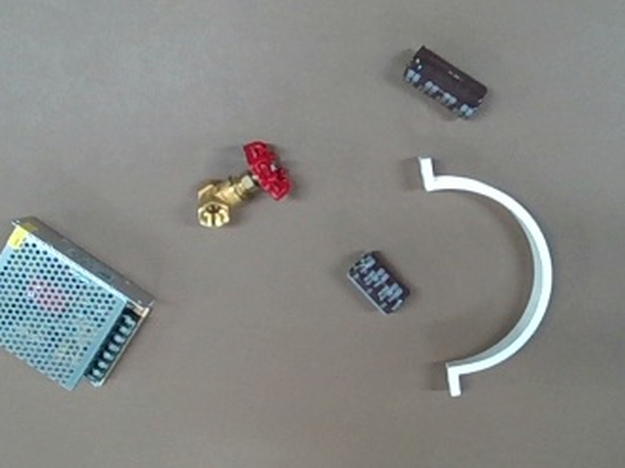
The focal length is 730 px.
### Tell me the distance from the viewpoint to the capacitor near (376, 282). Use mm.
The camera is 590 millimetres from the capacitor near (376, 282).

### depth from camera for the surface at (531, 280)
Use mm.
Estimated at 614 millimetres.

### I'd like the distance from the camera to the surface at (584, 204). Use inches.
It's about 23.7 inches away.

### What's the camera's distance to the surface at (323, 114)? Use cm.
Depth: 60.0 centimetres.

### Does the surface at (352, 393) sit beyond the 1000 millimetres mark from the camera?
no

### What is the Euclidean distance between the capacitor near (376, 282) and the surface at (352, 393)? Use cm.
Looks like 11.1 centimetres.

